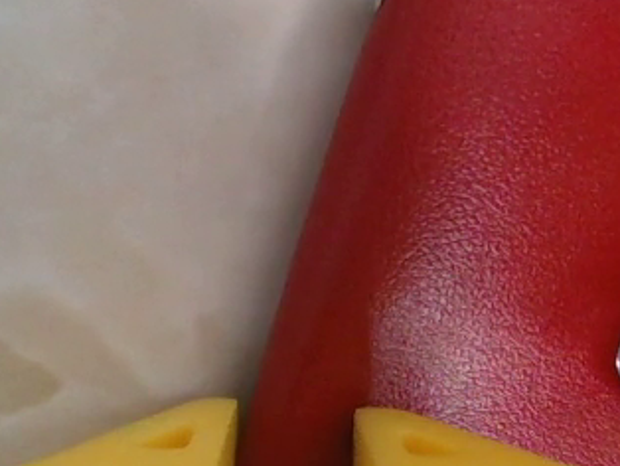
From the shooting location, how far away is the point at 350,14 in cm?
9.0

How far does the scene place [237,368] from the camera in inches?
3.77

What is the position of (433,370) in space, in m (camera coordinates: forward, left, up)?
(0.093, -0.014, -0.016)

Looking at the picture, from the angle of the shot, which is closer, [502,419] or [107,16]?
[107,16]

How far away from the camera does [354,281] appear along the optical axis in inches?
3.45

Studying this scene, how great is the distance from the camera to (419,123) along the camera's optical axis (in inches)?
3.35

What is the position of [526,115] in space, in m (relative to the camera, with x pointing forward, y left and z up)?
(0.088, -0.025, 0.013)

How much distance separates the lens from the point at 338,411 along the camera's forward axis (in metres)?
0.090

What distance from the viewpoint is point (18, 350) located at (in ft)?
0.268

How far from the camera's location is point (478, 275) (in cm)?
9.2

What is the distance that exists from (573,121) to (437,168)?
1.8 cm

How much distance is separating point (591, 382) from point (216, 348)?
4.8 cm

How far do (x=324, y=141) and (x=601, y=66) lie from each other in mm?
33

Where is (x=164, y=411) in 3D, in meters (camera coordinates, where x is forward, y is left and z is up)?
(0.089, 0.016, -0.020)

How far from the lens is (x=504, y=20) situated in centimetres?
8.4

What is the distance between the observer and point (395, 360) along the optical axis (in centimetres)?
9.1

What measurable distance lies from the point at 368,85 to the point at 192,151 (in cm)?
2.1

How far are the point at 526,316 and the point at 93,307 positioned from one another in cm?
5.1

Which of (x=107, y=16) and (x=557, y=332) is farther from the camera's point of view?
(x=557, y=332)
